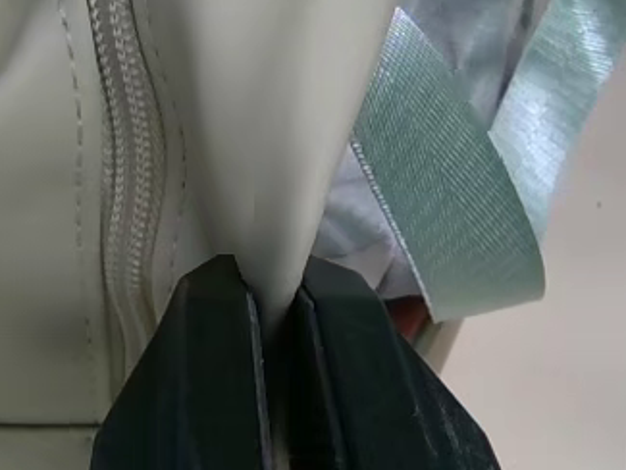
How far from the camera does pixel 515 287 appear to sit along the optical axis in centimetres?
14.3

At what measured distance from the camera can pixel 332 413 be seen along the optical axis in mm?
68

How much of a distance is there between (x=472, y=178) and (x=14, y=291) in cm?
7.4

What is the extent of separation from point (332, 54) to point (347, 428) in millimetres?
43

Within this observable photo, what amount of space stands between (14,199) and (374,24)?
0.180ft

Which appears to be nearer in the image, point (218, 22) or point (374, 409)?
point (374, 409)

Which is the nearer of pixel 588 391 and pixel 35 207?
pixel 35 207

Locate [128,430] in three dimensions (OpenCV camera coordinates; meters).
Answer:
(-0.016, 0.017, 0.066)

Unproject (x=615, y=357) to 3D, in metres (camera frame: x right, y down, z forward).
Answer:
(0.085, 0.035, 0.233)

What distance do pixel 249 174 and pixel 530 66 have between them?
12.6cm

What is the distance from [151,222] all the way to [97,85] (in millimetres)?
20

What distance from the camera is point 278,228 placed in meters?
0.085

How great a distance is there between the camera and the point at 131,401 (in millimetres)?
68

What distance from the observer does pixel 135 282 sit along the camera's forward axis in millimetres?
109

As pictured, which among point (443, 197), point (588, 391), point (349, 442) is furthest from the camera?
point (588, 391)

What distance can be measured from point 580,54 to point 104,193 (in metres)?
0.137

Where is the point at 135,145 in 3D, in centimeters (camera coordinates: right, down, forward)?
(-2.4, -1.2, 10.1)

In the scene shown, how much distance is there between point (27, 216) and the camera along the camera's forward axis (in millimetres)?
106

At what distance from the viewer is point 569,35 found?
7.75 inches

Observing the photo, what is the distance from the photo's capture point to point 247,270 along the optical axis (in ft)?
0.283

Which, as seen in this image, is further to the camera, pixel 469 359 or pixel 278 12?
pixel 469 359

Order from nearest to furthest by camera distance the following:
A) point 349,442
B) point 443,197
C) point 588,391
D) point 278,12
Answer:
1. point 349,442
2. point 278,12
3. point 443,197
4. point 588,391

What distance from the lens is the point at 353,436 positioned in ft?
0.216
